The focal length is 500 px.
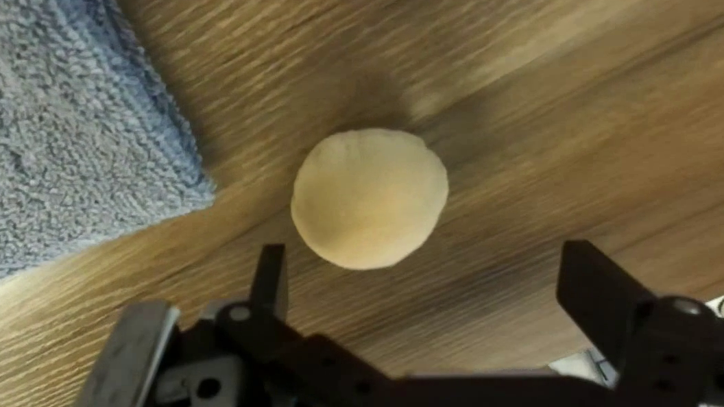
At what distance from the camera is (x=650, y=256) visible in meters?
0.22

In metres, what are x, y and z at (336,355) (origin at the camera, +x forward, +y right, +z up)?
(0.092, -0.005, -0.028)

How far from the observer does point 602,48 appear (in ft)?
0.53

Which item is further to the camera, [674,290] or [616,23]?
[674,290]

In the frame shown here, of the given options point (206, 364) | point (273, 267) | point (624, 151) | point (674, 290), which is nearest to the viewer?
point (206, 364)

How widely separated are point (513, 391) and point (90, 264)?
162 mm

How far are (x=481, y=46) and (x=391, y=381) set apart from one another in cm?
10.9

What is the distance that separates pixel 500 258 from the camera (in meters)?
0.21

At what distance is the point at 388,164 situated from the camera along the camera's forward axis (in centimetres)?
15.1

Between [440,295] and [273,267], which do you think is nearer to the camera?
[273,267]

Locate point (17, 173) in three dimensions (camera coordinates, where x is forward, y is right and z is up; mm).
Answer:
(145, -102, 9)

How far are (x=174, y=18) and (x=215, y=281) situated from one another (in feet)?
0.34

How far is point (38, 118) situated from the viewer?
136 millimetres

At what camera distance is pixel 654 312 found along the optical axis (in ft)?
0.39

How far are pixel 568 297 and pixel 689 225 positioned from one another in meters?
0.09

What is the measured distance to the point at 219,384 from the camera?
0.11m

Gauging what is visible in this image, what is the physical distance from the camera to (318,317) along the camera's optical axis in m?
0.22

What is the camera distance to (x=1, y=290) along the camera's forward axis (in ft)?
0.62

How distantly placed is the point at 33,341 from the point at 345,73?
0.17 m

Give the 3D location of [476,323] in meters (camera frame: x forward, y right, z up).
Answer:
(0.232, 0.052, -0.055)

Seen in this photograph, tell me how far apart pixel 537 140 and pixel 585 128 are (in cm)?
1.7

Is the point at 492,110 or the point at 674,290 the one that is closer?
the point at 492,110

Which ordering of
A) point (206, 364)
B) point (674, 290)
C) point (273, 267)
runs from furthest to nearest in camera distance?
point (674, 290), point (273, 267), point (206, 364)
